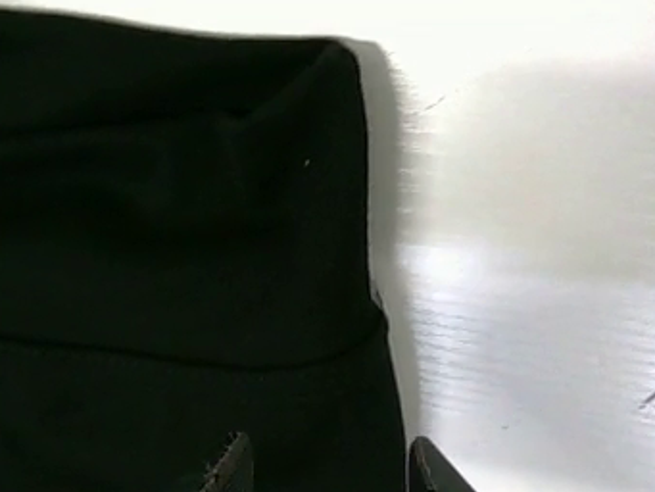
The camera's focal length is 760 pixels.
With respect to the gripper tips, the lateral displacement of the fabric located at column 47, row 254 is 8 cm to the left.
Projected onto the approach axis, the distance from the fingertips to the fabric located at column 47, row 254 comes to 6 cm.
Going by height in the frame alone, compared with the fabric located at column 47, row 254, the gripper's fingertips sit lower.
